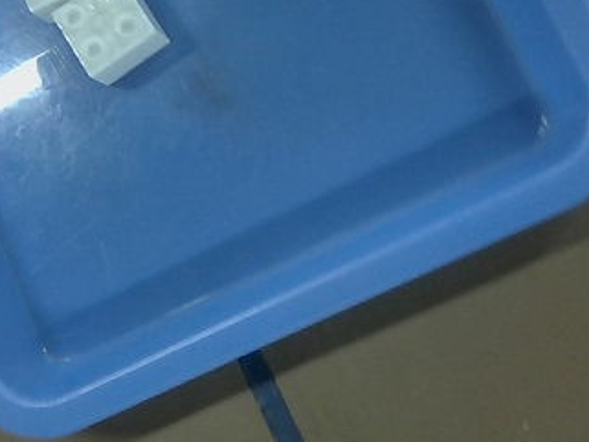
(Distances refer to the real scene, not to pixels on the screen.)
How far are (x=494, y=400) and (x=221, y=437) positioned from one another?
104mm

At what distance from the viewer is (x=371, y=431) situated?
1.068ft

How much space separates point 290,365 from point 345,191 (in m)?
0.070

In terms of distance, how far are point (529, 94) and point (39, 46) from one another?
19.8 cm

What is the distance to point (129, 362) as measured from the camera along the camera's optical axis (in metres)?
0.317

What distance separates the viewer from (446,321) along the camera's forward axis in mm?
322

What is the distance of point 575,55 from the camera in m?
0.287

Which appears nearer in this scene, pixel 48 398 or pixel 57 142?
pixel 48 398

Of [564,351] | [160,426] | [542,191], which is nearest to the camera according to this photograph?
[542,191]

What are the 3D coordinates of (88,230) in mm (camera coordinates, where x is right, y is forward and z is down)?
(-84, 344, 4)

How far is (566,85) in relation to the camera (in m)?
0.296

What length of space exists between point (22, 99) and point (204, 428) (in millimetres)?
154

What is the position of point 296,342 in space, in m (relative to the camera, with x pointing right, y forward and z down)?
(0.001, 0.330, 0.046)

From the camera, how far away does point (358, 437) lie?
0.326 m

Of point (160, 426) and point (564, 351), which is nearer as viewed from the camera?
point (564, 351)

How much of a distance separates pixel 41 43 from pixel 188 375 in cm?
15.3

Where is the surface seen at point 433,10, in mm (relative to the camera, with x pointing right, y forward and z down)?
(53, 323, -81)

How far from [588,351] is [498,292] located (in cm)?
3.7

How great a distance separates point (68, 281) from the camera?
1.133 ft

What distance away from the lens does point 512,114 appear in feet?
1.044

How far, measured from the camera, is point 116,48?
0.324 metres

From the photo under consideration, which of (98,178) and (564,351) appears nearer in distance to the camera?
(564,351)

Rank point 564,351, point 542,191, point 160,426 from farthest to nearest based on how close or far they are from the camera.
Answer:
point 160,426 → point 564,351 → point 542,191
